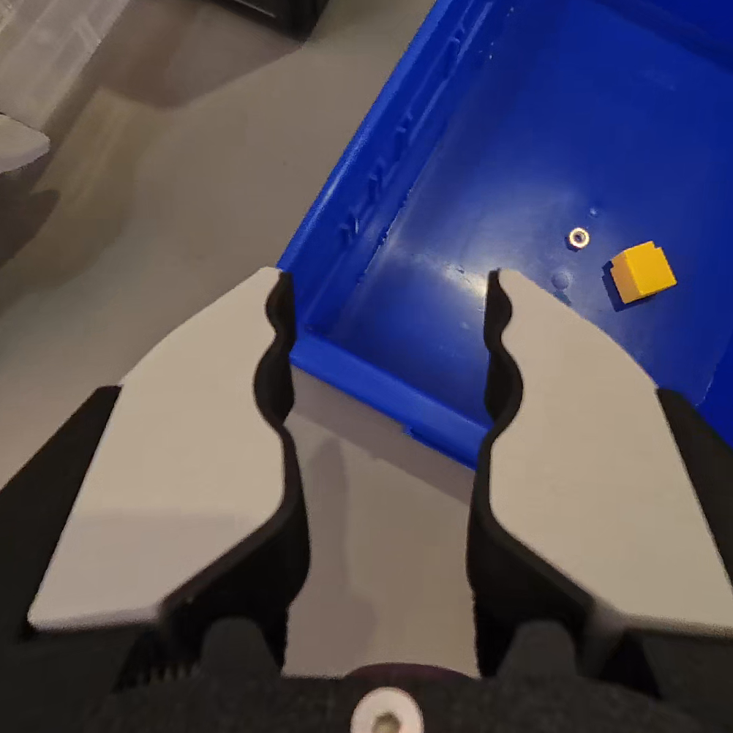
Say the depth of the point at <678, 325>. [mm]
297 mm
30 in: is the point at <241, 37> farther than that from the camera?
no
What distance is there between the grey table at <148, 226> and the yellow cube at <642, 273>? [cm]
24.8 cm
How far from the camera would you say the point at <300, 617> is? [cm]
28.2 cm
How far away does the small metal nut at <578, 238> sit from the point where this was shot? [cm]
30.1 cm
